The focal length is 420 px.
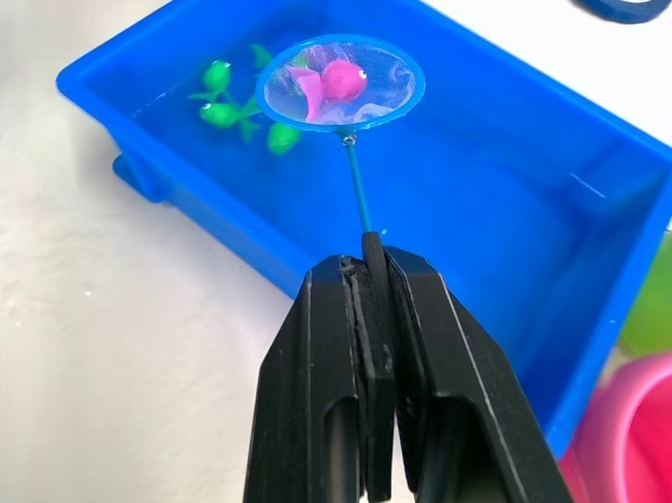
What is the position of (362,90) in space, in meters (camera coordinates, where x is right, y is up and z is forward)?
(0.012, 0.073, 0.190)

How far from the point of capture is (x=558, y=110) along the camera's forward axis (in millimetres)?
283

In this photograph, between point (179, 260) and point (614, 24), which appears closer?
point (179, 260)

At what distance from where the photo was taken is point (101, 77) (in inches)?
9.18

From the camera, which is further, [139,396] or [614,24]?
[614,24]

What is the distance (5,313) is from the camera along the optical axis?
0.242m

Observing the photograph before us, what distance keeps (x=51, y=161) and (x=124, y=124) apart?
0.375 feet

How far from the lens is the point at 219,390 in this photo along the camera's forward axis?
239mm

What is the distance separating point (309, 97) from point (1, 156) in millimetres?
238

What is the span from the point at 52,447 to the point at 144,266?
10.8cm

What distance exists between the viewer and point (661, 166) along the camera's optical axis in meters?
0.254

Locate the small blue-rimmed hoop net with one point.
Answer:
(340, 86)

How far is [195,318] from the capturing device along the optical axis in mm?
254

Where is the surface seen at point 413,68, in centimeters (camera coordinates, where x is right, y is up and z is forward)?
(3.7, 8.7, 19.9)

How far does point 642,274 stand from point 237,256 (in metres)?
0.229

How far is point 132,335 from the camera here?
246mm

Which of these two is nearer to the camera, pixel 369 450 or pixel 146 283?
pixel 369 450

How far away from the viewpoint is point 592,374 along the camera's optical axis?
18.7 centimetres
